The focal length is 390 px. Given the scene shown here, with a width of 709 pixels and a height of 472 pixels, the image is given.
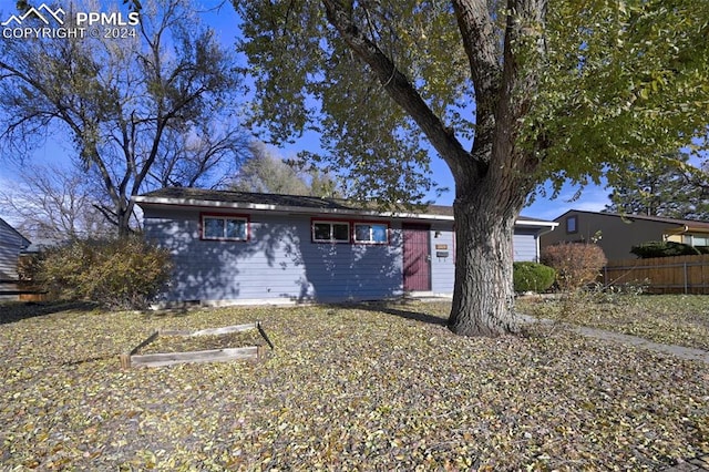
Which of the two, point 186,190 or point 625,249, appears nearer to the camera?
point 186,190

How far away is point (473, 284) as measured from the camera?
5.64 m

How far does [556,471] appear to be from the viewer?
2.44m

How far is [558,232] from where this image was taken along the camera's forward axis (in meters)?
24.0

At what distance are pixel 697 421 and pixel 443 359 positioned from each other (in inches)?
88.4

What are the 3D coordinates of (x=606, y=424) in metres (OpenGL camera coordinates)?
(1.98, -1.48, -3.03)

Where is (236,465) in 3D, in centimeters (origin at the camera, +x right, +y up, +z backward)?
(-80, -155, -261)

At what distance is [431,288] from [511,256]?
6540 mm

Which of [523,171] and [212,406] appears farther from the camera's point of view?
[523,171]

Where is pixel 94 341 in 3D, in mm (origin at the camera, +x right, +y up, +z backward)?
(-3782, -1540, -5625)

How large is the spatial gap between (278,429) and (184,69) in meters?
14.3

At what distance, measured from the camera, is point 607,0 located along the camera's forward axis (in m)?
3.22

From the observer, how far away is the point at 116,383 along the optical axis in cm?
384

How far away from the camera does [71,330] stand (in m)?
6.47

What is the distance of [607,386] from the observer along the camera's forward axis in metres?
3.81

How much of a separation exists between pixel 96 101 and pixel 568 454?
15.1 metres

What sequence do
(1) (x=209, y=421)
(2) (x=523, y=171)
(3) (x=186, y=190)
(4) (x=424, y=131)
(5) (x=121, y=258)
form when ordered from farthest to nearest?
(3) (x=186, y=190), (5) (x=121, y=258), (4) (x=424, y=131), (2) (x=523, y=171), (1) (x=209, y=421)

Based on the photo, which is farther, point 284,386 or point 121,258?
point 121,258

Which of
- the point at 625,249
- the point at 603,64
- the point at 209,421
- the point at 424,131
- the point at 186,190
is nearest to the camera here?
the point at 209,421

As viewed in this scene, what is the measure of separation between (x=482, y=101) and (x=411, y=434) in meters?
4.65

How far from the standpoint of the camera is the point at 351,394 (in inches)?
143

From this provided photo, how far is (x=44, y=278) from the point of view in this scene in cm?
848

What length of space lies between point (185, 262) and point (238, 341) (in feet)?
15.5
